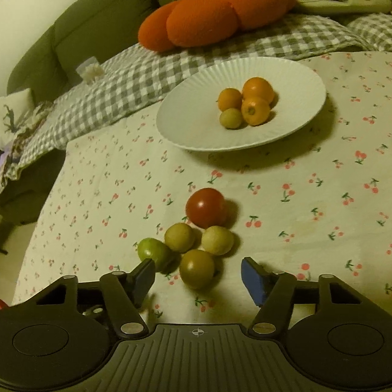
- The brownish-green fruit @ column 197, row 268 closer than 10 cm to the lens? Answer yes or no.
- no
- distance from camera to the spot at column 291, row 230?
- roughly 17.4 cm
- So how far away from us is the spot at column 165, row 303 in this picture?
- roughly 18.3 cm
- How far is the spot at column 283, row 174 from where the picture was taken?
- roughly 20.7 cm
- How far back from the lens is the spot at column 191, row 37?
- roughly 32.6 cm
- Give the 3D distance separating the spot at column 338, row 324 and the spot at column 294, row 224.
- roughly 13.3 cm
